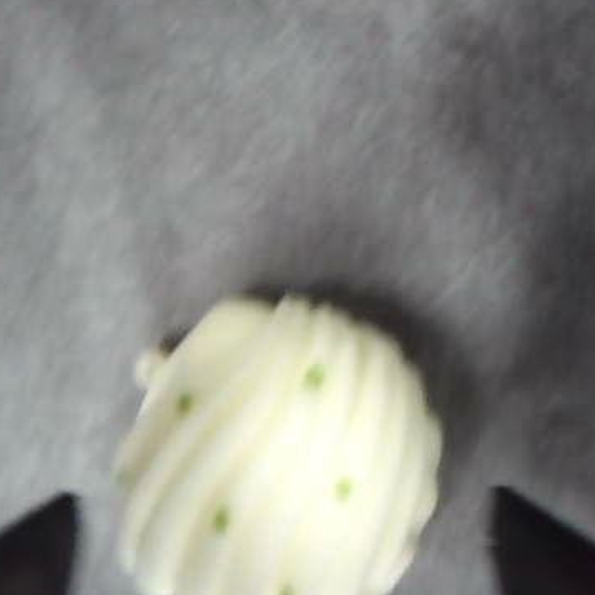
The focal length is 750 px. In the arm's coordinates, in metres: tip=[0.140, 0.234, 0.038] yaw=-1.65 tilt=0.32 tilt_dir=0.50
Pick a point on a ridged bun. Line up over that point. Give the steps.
Ridged bun: at (278, 472)
Where the gripper would land: (288, 514)
Offset right in the image ≈ 0.001 m
Offset up in the image ≈ 0.010 m
Image right, in the arm's axes = (cos(yaw), sin(yaw)) = (cos(-1.65), sin(-1.65)) = (-0.079, -0.997)
Image up, in the arm's axes = (-sin(yaw), cos(yaw)) = (0.997, -0.079)
Move = offset right × image right + offset up × image up = 0.001 × (-0.079, -0.997) + 0.010 × (0.997, -0.079) = (0.010, -0.002) m
Goal = tip + move = (0.140, 0.234) + (0.010, -0.002) = (0.150, 0.232) m
Length of the move = √(0.010² + (-0.002)²) = 0.010 m
Lined up already (within 0.02 m)? 0.010 < 0.02, so yes
